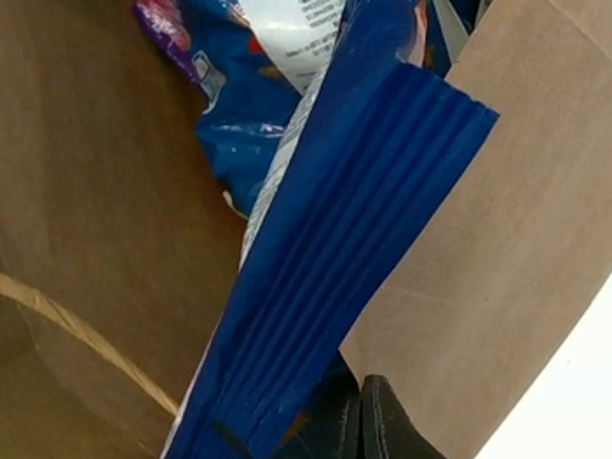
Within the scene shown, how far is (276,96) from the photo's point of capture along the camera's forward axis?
0.888ft

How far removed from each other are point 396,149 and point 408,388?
7.1cm

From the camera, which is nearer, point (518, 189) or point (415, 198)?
point (415, 198)

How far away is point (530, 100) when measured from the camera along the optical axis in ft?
0.52

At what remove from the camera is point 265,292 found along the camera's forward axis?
122 millimetres

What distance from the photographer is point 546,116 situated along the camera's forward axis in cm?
16.4

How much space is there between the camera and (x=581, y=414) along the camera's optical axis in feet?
1.25

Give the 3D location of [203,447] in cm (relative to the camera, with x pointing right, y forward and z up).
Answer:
(-2.0, 13.1, -4.2)

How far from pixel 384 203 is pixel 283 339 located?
0.03 metres

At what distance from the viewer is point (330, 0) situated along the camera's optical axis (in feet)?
0.85

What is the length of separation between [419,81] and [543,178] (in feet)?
0.24

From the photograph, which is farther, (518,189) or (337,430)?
(518,189)

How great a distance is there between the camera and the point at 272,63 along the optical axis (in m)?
0.27

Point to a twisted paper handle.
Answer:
[13,288]

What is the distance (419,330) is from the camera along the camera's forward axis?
15.7 centimetres

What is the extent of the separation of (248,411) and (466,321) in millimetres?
67

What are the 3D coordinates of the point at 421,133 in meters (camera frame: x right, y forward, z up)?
(0.019, 0.112, 0.015)
